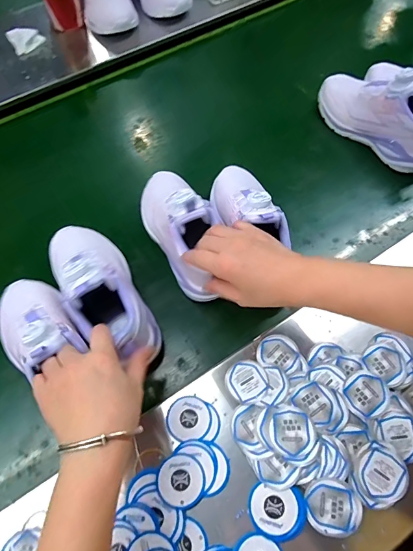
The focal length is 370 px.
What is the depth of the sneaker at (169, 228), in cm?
47.5
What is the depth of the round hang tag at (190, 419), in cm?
40.6
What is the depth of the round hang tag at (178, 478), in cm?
37.7
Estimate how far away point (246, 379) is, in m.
0.42
